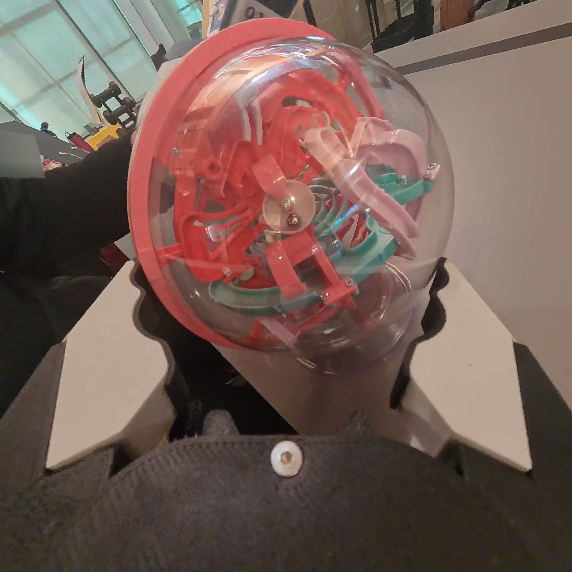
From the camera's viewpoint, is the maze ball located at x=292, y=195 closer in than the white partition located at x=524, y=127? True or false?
true
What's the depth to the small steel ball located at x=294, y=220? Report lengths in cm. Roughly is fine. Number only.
10
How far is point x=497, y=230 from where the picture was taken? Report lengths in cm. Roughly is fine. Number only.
20
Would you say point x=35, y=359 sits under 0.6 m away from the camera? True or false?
true
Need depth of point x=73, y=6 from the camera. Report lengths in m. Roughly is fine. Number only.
3.76
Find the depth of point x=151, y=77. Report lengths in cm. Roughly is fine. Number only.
457
